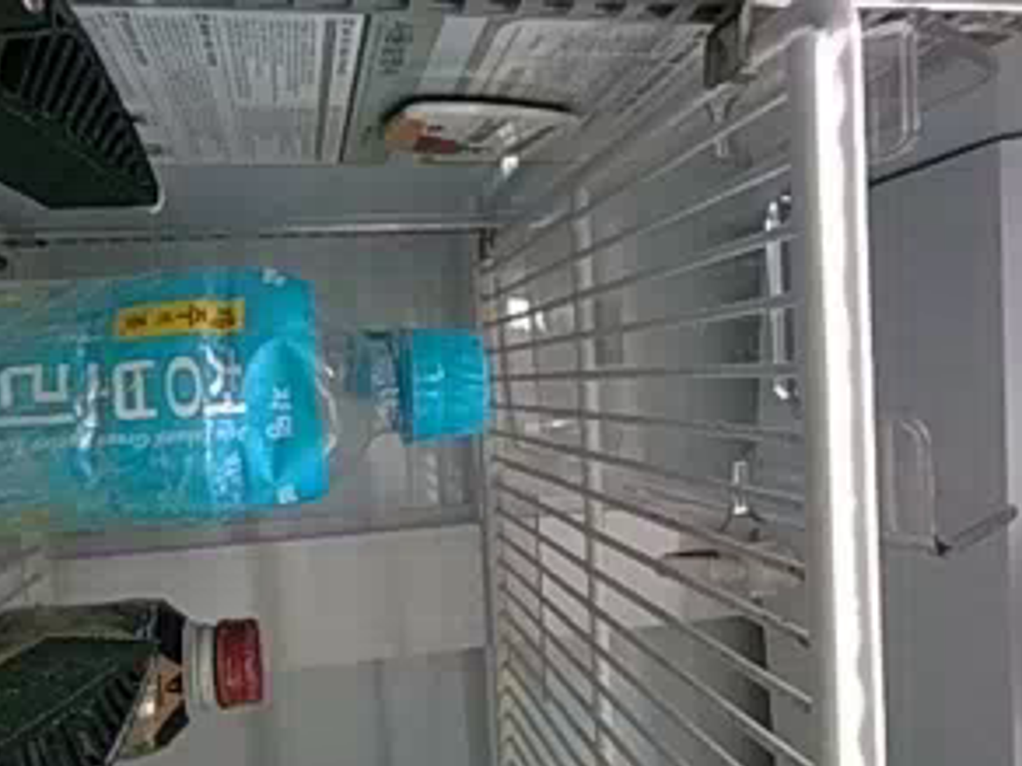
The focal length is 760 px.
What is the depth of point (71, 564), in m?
0.461
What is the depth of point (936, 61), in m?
0.233
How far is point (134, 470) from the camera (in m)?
0.172
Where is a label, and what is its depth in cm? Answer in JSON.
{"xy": [22, 407], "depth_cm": 16.5}
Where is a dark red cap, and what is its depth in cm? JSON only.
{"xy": [239, 634], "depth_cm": 33.3}
